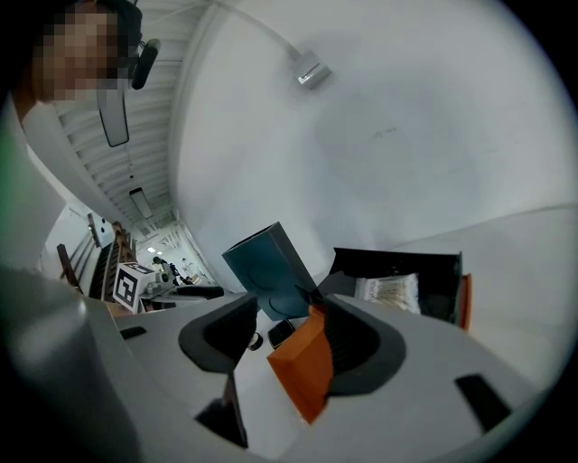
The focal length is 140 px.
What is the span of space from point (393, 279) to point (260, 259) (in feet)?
0.79

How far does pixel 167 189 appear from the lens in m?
2.20

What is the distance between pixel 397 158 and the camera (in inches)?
10.23

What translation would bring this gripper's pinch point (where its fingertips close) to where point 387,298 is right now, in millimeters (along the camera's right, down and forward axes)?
(129, 32, 30)

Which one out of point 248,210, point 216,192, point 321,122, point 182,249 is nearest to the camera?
point 321,122

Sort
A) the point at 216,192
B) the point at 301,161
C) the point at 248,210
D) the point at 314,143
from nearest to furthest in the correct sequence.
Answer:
the point at 314,143
the point at 301,161
the point at 248,210
the point at 216,192

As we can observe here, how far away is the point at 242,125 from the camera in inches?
18.98

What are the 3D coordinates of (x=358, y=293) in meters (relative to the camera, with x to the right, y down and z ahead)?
(0.103, 0.094, 0.180)

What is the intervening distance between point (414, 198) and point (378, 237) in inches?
6.18

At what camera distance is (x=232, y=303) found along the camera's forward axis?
8.3 cm

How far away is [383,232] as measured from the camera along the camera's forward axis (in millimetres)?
367

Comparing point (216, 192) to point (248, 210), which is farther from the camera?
point (216, 192)

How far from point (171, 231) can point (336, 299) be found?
191.94 inches

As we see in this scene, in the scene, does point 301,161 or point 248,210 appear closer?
point 301,161

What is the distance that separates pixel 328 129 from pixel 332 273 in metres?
0.38

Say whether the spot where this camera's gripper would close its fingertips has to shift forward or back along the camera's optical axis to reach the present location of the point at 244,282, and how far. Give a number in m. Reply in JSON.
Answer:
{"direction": "forward", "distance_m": 0.211}

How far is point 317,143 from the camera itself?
363 mm

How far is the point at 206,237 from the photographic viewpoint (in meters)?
1.67

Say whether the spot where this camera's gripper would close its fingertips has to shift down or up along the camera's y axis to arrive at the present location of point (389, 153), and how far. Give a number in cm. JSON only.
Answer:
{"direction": "up", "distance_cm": 24.3}

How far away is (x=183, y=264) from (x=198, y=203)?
13.154 feet

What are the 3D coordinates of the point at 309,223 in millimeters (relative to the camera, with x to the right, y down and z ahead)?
(77, -24, 527)

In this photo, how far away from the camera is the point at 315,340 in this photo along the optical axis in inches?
8.90

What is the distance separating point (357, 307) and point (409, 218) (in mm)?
370

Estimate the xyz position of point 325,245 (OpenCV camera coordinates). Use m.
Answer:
(0.143, 0.061, 0.527)

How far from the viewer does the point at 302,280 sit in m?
0.29

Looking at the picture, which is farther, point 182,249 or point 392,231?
point 182,249

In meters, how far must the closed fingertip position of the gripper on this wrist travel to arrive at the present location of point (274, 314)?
0.29
